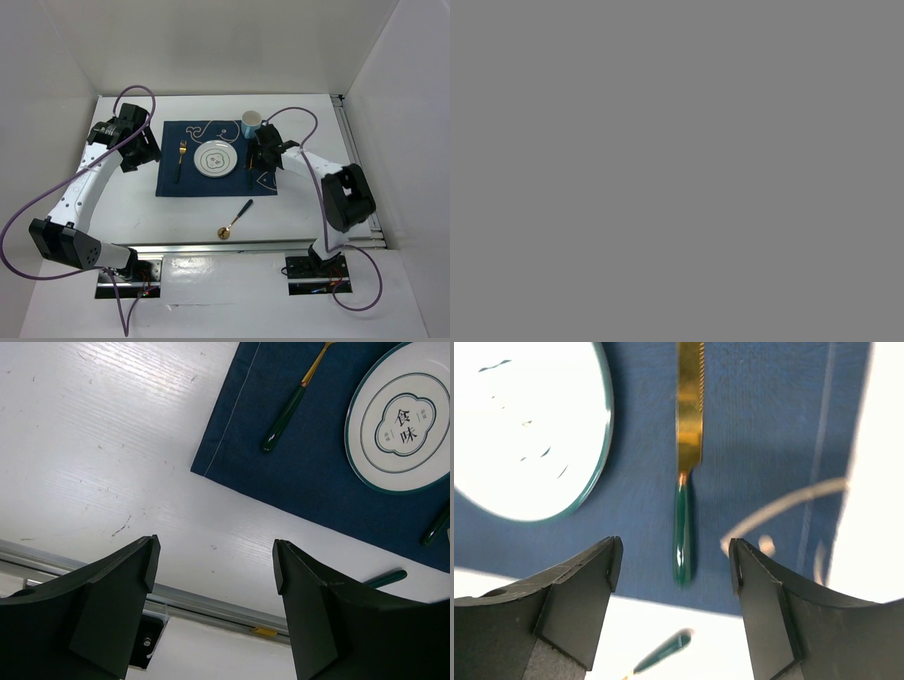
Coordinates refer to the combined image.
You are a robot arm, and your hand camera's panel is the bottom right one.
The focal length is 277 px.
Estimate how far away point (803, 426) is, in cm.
15.9
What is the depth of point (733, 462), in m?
0.176
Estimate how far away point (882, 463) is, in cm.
15.4
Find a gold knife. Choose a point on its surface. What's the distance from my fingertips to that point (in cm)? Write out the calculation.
Where the fingertips would meet: at (674, 544), depth ≈ 14.9 cm
Gold knife: at (684, 493), depth ≈ 18.9 cm
Forward = object depth − fingertip depth = 18.9 − 14.9 = 4.0 cm
Right of the fingertips ≈ 0.5 cm
Down from the fingertips ≈ -2.9 cm
Total distance = √(forward² + right² + down²) = √(4.0² + 0.5² + (-2.9)²) = 5.0 cm
